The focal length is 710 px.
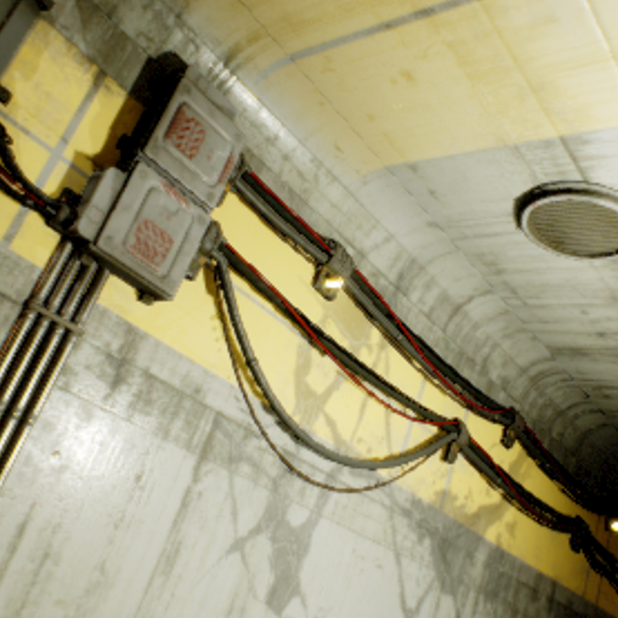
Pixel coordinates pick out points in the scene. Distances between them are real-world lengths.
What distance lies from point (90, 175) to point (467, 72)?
82.5 inches

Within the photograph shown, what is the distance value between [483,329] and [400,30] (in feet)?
10.9

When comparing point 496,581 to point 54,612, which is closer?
point 54,612

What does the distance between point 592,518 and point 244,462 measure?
18.8 ft

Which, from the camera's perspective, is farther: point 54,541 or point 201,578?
point 201,578

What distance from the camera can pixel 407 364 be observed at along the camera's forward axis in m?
5.80

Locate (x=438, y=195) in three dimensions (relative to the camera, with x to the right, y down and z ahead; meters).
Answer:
(0.93, -0.80, 5.04)

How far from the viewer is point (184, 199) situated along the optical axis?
157 inches

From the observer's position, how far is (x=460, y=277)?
19.5 ft

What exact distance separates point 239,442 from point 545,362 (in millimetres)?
3694

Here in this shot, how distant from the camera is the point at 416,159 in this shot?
4.76m

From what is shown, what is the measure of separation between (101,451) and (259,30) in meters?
2.52

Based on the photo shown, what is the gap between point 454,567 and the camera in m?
6.29

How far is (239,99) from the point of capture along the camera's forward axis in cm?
447

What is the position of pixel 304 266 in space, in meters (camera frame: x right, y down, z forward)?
(-0.02, -0.29, 4.95)

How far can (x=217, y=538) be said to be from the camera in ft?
14.4

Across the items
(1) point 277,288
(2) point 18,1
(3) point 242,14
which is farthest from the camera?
(1) point 277,288

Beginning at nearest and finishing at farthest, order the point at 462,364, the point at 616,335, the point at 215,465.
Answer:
the point at 215,465, the point at 616,335, the point at 462,364

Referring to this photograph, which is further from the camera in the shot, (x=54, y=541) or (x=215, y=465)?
(x=215, y=465)

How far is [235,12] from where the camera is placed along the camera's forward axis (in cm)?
409

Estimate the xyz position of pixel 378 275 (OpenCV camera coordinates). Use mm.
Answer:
(552, -256, 5534)

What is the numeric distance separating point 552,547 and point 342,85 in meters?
5.76

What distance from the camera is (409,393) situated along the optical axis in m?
5.82
